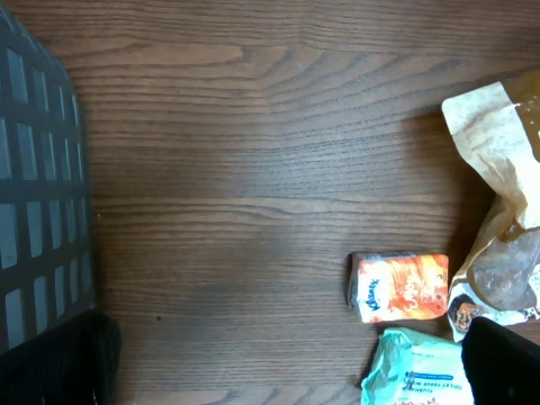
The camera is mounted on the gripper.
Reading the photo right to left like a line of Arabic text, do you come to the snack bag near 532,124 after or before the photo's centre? before
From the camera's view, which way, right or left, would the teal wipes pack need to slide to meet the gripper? left
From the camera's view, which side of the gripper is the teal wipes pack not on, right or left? left
